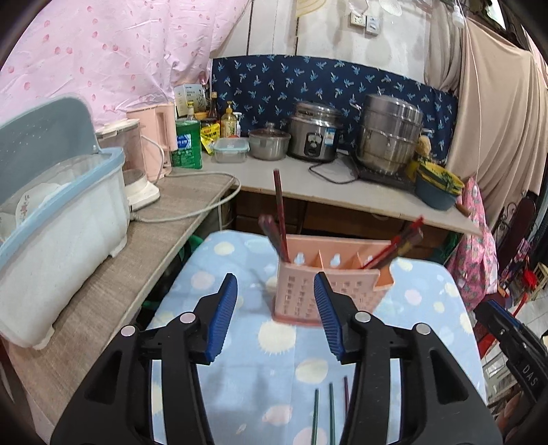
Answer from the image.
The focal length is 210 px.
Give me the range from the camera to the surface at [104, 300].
24.6cm
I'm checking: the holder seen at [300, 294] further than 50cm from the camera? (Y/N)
N
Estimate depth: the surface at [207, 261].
43.9cm
